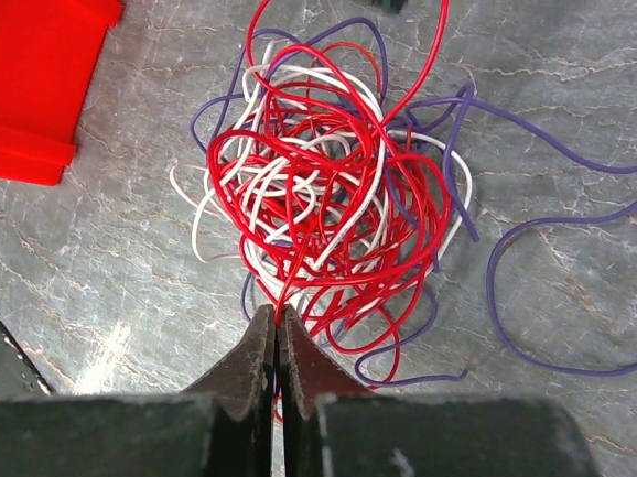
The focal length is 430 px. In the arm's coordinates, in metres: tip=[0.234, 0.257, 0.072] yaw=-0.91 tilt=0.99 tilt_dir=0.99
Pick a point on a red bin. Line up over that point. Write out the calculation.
Red bin: at (13, 61)
Spot straight below the gripper: (320, 309)
Error right in the picture ≈ -0.164 m
Error up in the picture ≈ 0.133 m
Picture right, in the arm's axes = (cos(yaw), sin(yaw)) = (cos(-0.91), sin(-0.91)) = (0.614, -0.790)
Picture up, in the arm's axes = (-sin(yaw), cos(yaw)) = (0.790, 0.614)
Move = error right * picture right + error up * picture up = -0.164 * (0.614, -0.790) + 0.133 * (0.790, 0.614) = (0.004, 0.211) m
Target = tip + move = (0.234, 0.257) + (0.004, 0.211) = (0.238, 0.468) m
Distance to move = sqrt(0.004^2 + 0.211^2) = 0.211 m
Already lined up (within 0.02 m)? 0.211 >= 0.02, so no
